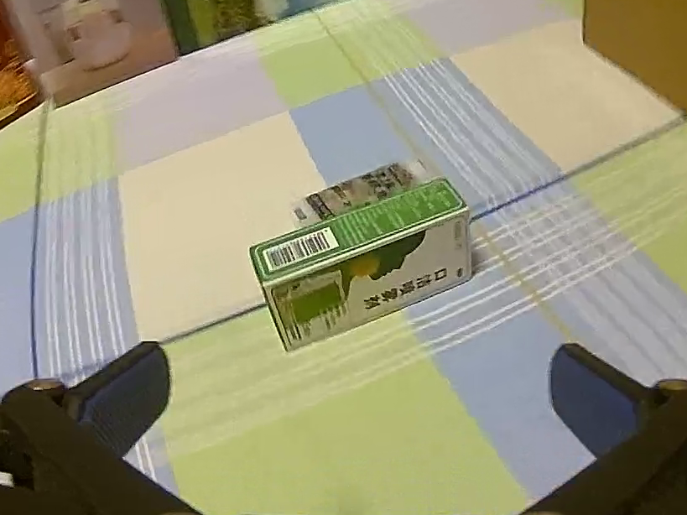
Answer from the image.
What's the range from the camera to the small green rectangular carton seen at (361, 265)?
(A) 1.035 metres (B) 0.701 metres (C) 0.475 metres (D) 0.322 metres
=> (D) 0.322 metres
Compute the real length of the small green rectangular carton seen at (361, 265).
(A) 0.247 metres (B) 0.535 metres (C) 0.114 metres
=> (C) 0.114 metres
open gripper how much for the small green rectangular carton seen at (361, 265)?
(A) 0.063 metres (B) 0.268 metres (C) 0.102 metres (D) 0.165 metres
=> (A) 0.063 metres
